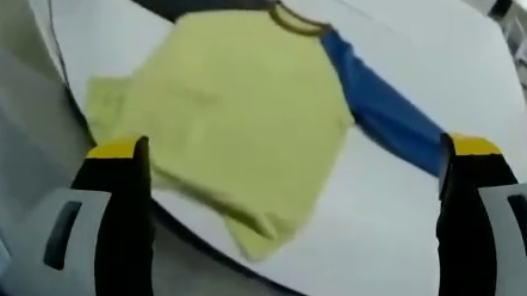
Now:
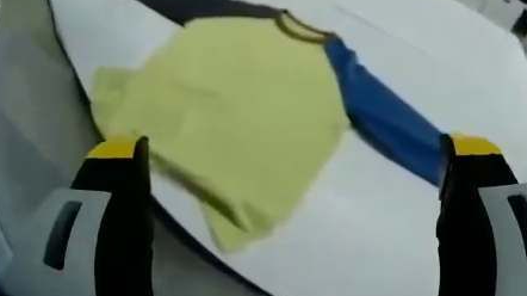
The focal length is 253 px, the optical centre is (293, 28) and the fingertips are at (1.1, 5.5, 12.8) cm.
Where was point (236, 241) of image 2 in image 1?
[263, 250]
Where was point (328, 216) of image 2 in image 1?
[342, 215]
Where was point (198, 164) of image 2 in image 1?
[213, 177]
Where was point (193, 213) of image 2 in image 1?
[215, 226]
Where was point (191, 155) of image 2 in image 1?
[204, 169]
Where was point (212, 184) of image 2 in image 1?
[232, 198]
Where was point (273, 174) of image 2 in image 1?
[288, 180]
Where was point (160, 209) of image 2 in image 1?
[167, 216]
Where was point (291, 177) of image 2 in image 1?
[305, 180]
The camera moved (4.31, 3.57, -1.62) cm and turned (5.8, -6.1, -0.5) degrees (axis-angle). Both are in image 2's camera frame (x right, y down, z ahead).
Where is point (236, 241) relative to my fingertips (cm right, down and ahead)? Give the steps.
Match in image 1: (263, 250)
Lens distortion: too large to triangulate
Estimated depth ~ 18.5 cm
Right of the camera ~ -5.8 cm
Down from the camera ~ 21.8 cm
Offset = (right, down, depth) - fingertips = (-5.8, 21.8, 18.5) - (1.1, 5.5, 12.8) = (-6.9, 16.3, 5.7) cm
Between the fingers? no
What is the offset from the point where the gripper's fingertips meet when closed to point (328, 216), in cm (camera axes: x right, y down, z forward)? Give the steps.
Match in image 1: (342, 215)
Lens distortion: too large to triangulate
Estimated depth ~ 22.9 cm
Right of the camera ~ 4.0 cm
Down from the camera ~ 21.5 cm
Offset = (right, down, depth) - fingertips = (4.0, 21.5, 22.9) - (1.1, 5.5, 12.8) = (2.9, 16.0, 10.1) cm
Between the fingers? no
